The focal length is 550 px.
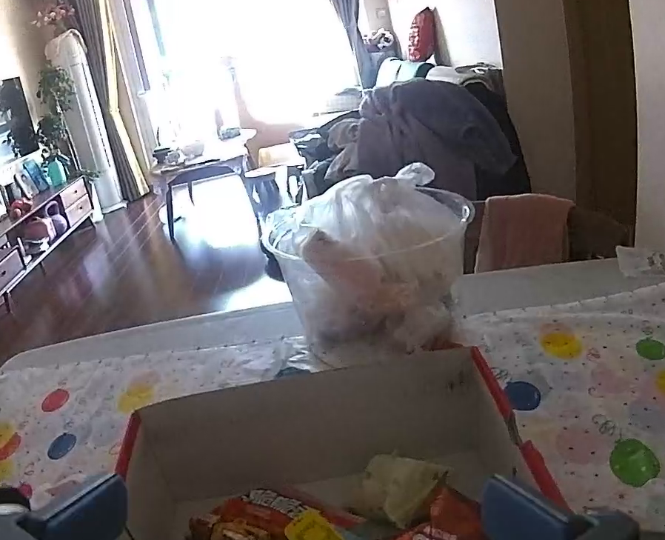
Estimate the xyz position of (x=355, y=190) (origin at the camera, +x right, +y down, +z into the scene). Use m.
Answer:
(0.024, -0.083, 0.572)

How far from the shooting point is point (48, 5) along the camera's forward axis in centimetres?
416.2

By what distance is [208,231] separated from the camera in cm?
382.0

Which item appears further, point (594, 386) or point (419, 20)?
point (419, 20)

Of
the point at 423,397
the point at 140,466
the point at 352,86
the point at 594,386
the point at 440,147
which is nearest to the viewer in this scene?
the point at 140,466

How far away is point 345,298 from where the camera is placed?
58.6cm

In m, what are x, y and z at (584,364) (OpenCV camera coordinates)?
(0.273, 0.094, 0.545)

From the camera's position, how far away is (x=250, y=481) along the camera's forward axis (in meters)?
0.451

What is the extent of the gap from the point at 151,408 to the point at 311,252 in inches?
8.43

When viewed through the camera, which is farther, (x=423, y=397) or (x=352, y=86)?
(x=352, y=86)

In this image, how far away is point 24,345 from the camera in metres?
2.705

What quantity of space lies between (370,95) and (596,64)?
38.63 inches

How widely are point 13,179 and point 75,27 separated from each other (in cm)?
162.4

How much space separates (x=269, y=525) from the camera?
356mm

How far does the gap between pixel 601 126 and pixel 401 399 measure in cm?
216.0

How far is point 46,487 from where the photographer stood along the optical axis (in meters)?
0.495

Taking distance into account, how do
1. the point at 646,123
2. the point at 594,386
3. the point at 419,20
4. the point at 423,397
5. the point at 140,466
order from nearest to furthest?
the point at 140,466
the point at 423,397
the point at 594,386
the point at 646,123
the point at 419,20

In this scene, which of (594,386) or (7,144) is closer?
(594,386)

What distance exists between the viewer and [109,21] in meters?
4.438

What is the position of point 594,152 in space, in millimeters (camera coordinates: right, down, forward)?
(1132, -542, 2181)

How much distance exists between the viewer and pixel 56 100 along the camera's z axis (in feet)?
13.867

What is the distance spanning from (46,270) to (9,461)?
372.2 cm

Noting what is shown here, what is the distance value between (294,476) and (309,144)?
2.432 m
